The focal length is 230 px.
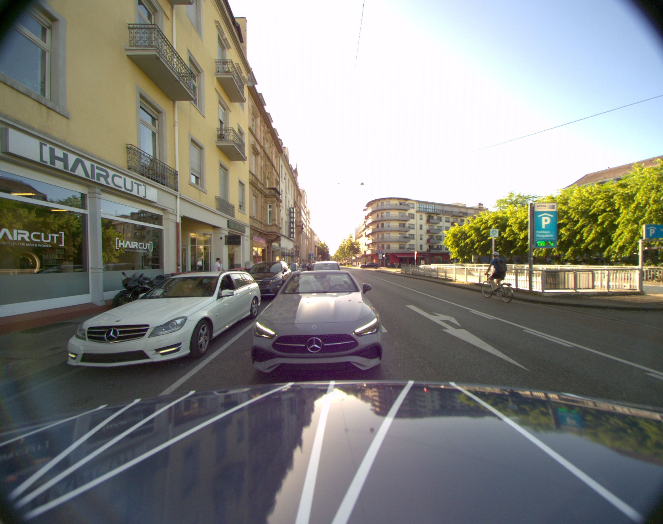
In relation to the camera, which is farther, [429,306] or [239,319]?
[429,306]

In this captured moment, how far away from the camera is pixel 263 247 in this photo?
73.7 ft

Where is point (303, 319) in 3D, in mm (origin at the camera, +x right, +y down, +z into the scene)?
(-409, 766, 3260)

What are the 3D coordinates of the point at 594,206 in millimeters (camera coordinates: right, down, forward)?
(19597, -4320, 17459)

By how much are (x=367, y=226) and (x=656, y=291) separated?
62.1 m

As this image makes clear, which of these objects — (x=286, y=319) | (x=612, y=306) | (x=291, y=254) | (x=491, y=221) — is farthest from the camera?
(x=291, y=254)

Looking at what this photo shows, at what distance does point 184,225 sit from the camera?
1327cm

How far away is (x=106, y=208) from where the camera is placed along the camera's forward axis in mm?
7089

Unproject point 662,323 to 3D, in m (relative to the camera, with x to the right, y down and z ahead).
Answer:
(8.82, 1.57, 6.24)

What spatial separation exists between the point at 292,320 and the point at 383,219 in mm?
60119

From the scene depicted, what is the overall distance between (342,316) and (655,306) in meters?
11.4

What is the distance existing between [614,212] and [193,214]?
89.9 ft

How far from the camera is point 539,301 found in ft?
30.2

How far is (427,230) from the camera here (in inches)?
2589

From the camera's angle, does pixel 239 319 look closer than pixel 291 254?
Yes

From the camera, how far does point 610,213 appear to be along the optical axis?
16851 millimetres

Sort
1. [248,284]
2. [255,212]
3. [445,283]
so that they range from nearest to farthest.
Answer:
1. [248,284]
2. [445,283]
3. [255,212]

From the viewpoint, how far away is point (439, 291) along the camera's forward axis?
13104 millimetres

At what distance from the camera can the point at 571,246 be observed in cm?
1924

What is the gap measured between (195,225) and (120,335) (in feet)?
38.5

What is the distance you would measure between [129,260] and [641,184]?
2870 centimetres

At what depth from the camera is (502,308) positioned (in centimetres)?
829
